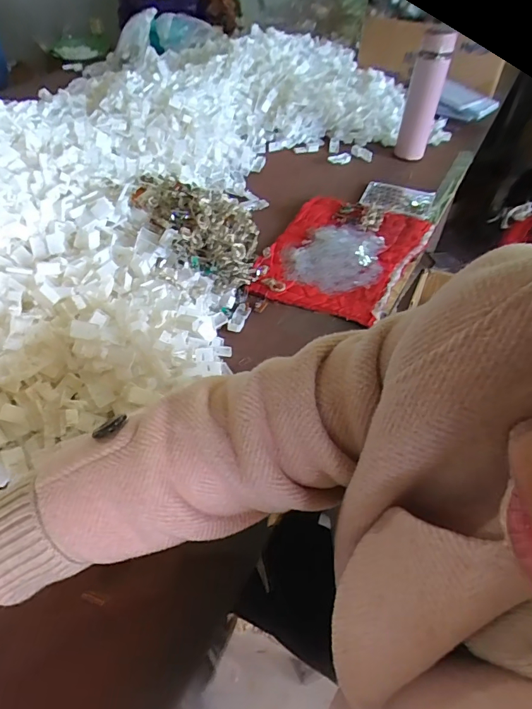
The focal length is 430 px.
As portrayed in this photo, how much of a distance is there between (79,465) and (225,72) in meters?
1.035

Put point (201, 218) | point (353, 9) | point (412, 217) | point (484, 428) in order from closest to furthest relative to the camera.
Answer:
1. point (484, 428)
2. point (201, 218)
3. point (412, 217)
4. point (353, 9)

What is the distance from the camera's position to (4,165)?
0.591 m

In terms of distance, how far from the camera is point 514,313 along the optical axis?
7.50 inches

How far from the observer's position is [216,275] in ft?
1.980

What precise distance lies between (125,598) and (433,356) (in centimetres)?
34.9

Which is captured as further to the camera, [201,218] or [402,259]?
[402,259]

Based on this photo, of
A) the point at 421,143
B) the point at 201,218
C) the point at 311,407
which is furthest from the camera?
the point at 421,143

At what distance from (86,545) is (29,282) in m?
0.328

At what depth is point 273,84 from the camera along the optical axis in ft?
3.457

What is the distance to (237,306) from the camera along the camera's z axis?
625 mm

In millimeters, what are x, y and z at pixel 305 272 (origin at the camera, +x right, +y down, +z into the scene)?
(62, -129, 679)

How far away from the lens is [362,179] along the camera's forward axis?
0.986 meters

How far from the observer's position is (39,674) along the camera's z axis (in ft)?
1.142

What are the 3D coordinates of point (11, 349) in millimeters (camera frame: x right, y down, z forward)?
(-256, -5, 436)

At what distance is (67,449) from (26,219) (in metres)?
0.372

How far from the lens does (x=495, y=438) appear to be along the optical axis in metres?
0.203

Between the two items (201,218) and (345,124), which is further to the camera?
(345,124)

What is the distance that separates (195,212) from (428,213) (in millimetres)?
450

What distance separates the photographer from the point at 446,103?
3.294 ft

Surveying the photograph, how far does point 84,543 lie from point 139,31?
4.626ft

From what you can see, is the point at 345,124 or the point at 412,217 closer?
the point at 412,217

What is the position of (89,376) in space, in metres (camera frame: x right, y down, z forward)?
(-0.191, 0.024, 0.469)
